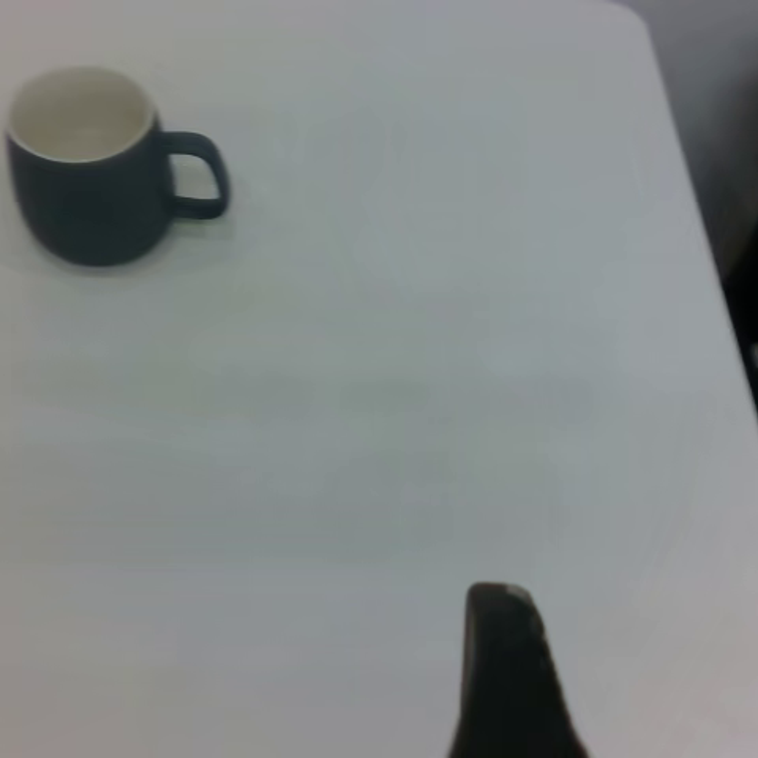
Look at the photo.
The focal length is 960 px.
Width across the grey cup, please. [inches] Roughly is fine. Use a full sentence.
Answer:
A grasp on the grey cup requires a jaw opening of about 4 in.
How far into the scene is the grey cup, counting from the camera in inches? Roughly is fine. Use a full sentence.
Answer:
The estimated depth of the grey cup from the camera is 21 in.
